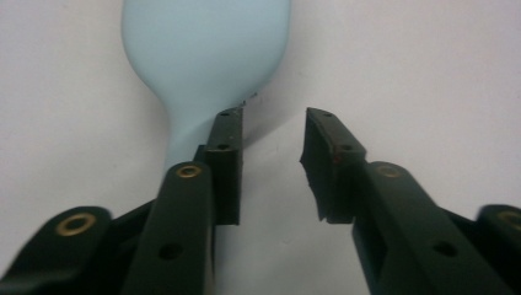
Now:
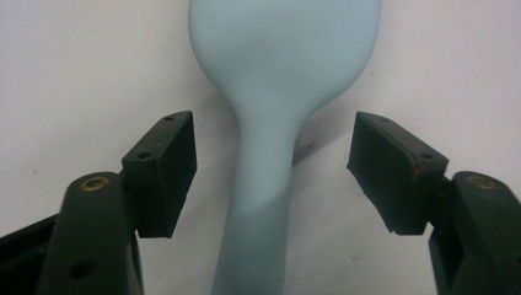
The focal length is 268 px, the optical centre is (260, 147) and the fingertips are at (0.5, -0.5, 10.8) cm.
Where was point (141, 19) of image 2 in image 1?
[90, 31]
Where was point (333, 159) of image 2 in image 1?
[267, 151]
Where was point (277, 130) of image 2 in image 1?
[203, 122]
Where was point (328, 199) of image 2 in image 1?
[264, 189]
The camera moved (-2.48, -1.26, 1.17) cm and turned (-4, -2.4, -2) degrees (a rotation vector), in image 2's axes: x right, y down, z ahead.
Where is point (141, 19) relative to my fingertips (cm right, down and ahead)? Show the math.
In image 1: (90, 31)
Lens distortion: small
With the camera's turn undone = (90, 31) rotated by (4, 2.4, 2) degrees = (104, 6)
Shift in x = 104 − 141 = -37 px
Pixels from centre = 104 − 260 = -156 px
Depth = (focal length × move right − pixels from centre × move ahead) ÷ shift = (268 × (-2.48) − (-156) × 1.17) ÷ (-37) = (-664.64 − (-182.52)) ÷ (-37) = -482.12 ÷ (-37) = 13.0 cm
Right of the camera = (x − centre x) × depth ÷ focal length = (141 − 260) × 13.0 ÷ 268 = -5.8 cm
Down from the camera = (y − centre y) × depth ÷ focal length = (19 − 147) × 13.0 ÷ 268 = -6.2 cm
Offset = (right, down, depth) − fingertips = (-5.8, -6.2, 13.0) − (0.5, -0.5, 10.8) = (-6.3, -5.7, 2.2) cm
Would the fingertips close on that exact spot? no
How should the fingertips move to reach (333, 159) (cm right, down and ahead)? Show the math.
In image 1: (267, 151)
Lens distortion: small
With the camera's turn undone = (267, 151) rotated by (4, 2.4, 2) degrees = (278, 133)
Shift in x = 278 − 333 = -55 px
Pixels from centre = 278 − 260 = 18 px
Depth = (focal length × move right − pixels from centre × move ahead) ÷ shift = (268 × (-2.48) − 18 × 1.17) ÷ (-55) = (-664.64 − 21.06) ÷ (-55) = -685.7 ÷ (-55) = 12.5 cm
Right of the camera = (x − centre x) × depth ÷ focal length = (333 − 260) × 12.5 ÷ 268 = 3.4 cm
Down from the camera = (y − centre y) × depth ÷ focal length = (159 − 147) × 12.5 ÷ 268 = 0.6 cm
Offset = (right, down, depth) − fingertips = (3.4, 0.6, 12.5) − (0.5, -0.5, 10.8) = (2.9, 1.1, 1.7) cm
Would the fingertips close on that exact spot? maybe
